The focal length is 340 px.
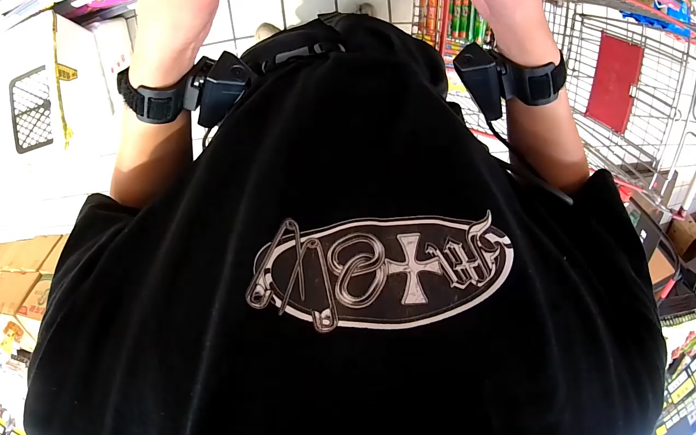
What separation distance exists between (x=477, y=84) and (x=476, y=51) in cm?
2.7

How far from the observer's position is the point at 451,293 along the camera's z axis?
0.162 meters

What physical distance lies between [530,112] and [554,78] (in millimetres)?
40

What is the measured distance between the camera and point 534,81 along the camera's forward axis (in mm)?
222

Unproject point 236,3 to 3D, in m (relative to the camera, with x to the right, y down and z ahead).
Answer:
(-0.413, -0.822, 1.068)

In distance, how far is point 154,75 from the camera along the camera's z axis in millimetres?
188

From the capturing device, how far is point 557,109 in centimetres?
23.8

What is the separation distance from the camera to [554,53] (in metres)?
0.206

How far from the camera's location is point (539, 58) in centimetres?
21.1

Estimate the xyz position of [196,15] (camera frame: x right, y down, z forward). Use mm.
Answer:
(-89, -121, 163)

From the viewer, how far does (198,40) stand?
19.5cm

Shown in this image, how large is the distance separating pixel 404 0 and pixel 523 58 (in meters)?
1.133

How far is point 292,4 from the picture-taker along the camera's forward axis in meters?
1.090

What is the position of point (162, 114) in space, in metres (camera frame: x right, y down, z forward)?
(-0.135, -0.074, 0.214)

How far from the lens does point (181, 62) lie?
0.199 m
